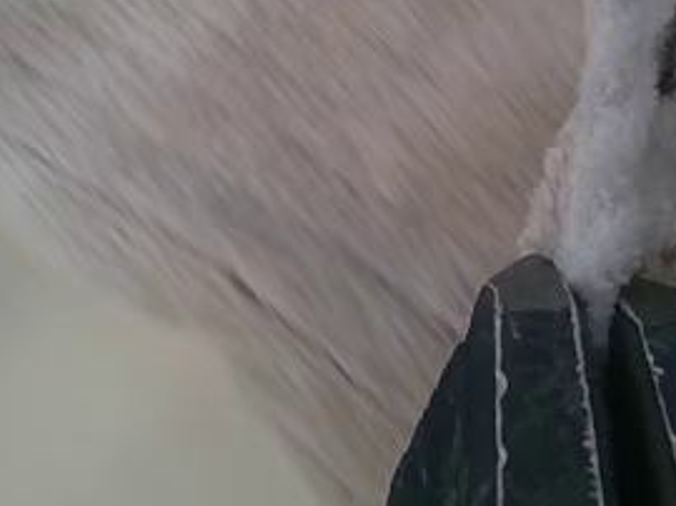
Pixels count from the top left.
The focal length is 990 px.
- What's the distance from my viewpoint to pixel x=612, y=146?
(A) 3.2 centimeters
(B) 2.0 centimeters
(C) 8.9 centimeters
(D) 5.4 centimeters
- C
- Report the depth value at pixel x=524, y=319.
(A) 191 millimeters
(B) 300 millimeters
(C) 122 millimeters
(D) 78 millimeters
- D
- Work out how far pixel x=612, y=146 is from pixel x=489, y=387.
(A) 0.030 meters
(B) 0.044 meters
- A
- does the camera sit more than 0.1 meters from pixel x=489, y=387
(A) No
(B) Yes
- A
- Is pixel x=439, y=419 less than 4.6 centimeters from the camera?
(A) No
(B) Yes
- A
